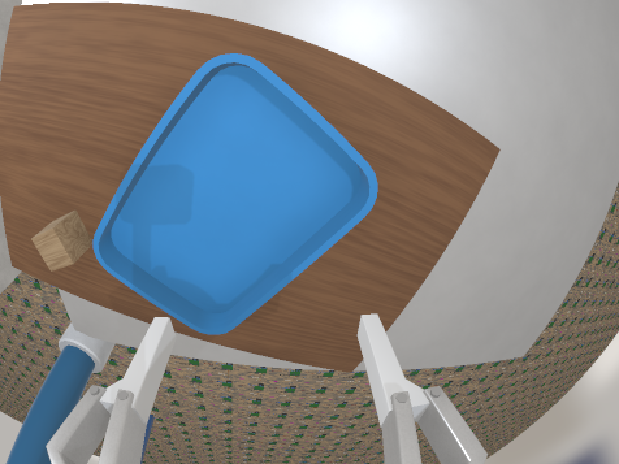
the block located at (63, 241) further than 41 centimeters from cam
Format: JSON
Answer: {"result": false}
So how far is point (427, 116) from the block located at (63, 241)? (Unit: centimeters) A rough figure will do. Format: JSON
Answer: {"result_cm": 38}
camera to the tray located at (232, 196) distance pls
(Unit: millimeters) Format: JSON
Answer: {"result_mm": 261}
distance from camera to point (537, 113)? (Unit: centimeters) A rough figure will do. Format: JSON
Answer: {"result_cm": 25}
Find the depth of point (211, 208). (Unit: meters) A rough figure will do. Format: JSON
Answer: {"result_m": 0.26}
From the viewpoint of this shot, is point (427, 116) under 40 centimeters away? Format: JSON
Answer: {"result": true}
